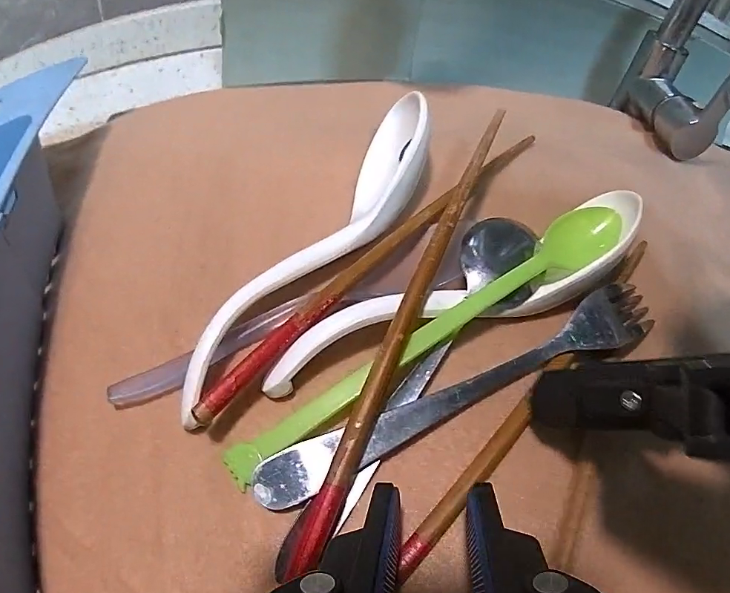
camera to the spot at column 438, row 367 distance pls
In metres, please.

The camera is 0.15 m from the spot at column 438, row 367.

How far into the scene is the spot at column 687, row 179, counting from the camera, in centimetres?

It's about 25 cm away.

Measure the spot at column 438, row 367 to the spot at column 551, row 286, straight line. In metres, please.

Around 0.05 m, point to point.

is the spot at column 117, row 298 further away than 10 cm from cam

yes

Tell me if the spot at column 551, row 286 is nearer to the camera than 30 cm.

yes

